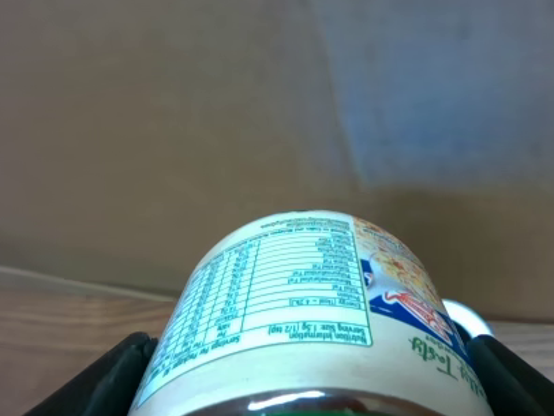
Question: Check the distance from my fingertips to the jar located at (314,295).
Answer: 0.024 metres

